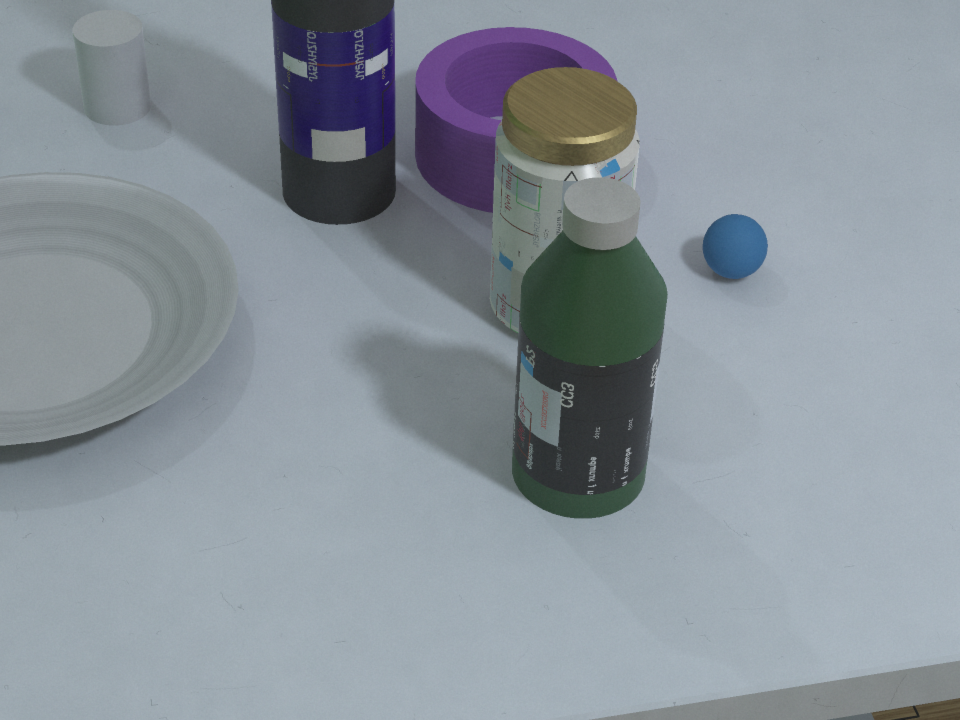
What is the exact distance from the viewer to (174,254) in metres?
0.892

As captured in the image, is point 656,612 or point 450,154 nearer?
point 656,612

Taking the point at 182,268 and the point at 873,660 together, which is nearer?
the point at 873,660

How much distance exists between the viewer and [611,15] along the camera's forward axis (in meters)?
1.097

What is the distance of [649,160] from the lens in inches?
38.81

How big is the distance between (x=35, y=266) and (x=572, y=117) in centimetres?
28.6

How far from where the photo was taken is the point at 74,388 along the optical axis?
0.833m

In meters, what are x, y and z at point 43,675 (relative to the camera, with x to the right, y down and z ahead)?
(-0.173, 0.125, 0.715)

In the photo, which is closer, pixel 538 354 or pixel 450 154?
pixel 538 354

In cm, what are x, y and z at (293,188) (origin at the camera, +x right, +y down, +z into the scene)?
(-9.6, -8.9, 93.3)

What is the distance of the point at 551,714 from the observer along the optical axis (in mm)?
707

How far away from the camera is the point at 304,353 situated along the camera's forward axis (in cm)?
86.1

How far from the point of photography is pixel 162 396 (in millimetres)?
801

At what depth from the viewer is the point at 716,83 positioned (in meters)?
1.044

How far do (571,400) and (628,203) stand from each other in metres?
0.087

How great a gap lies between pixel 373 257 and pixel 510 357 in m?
0.101

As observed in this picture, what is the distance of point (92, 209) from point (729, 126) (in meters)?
0.354

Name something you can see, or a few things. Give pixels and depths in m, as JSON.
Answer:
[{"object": "bottle", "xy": [588, 358], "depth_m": 0.723}]
